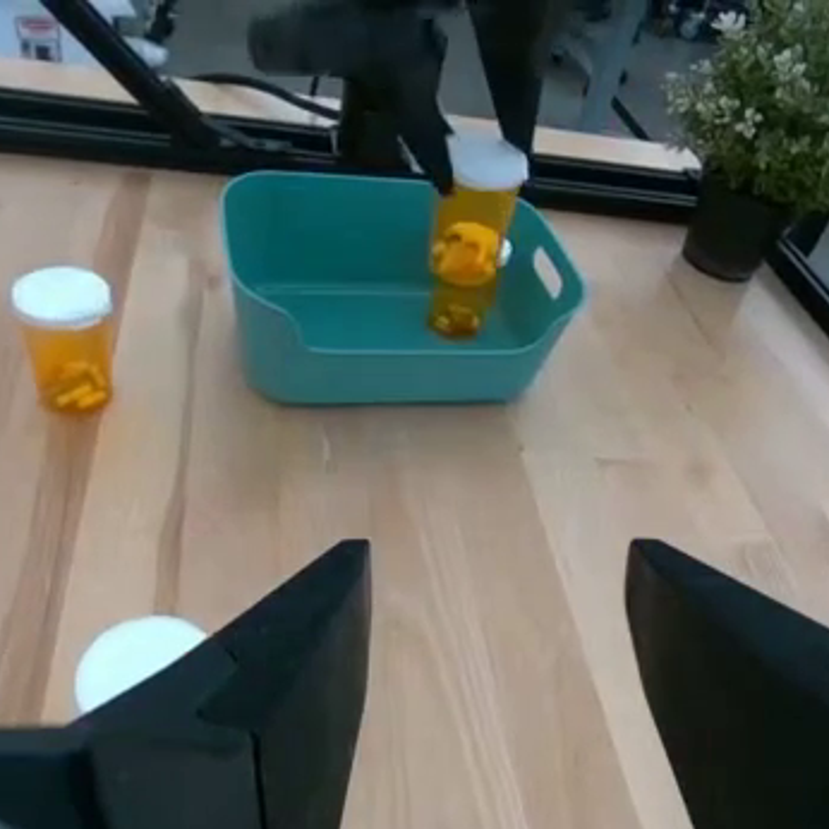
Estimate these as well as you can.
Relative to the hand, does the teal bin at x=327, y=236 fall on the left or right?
left
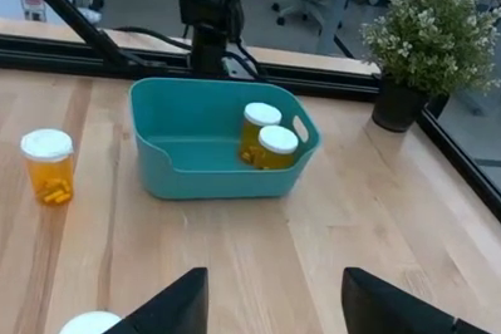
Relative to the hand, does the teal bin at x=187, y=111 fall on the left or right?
left
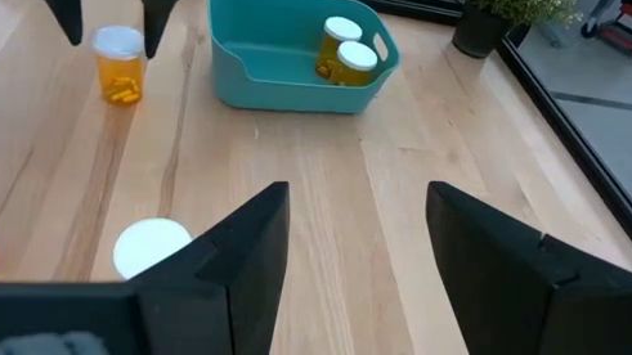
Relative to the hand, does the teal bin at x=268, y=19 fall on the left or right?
left
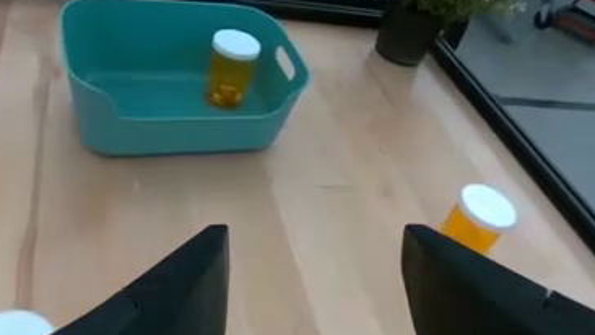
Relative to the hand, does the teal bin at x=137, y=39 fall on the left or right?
left
